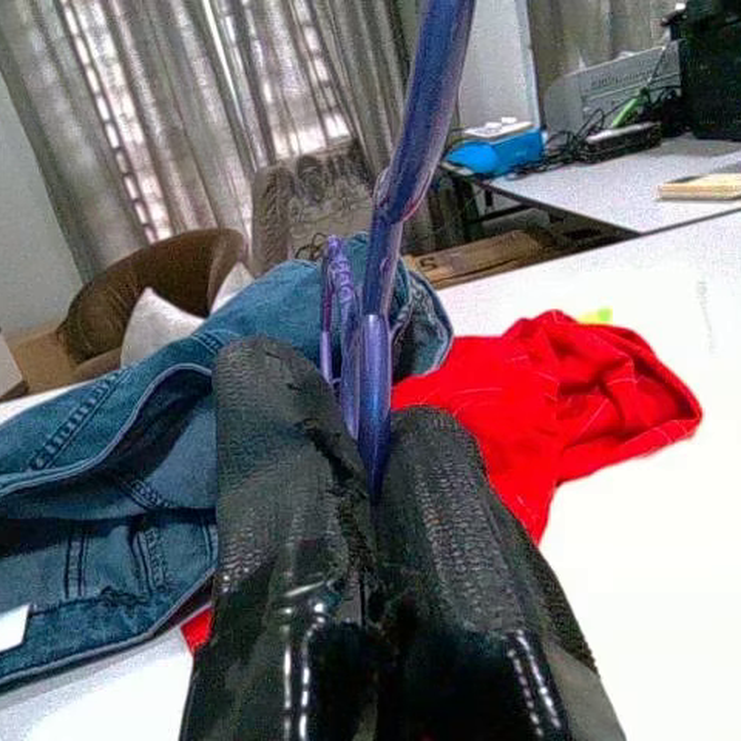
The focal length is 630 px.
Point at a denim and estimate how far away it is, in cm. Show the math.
Position in the image: (74, 513)
Edges: (22, 414), (148, 637)
Apparent size = √((148 - 22)² + (637 - 414)²) = 256 px
Physical size ≈ 13.9 cm
Depth = focal length · physical size / apparent size = 630 · 13.9 / 256 = 34.2 cm
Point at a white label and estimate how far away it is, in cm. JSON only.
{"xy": [2, 633], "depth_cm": 31.8}
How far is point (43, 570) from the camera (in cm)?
33.6
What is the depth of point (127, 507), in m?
0.337
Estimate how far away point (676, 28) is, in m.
1.169
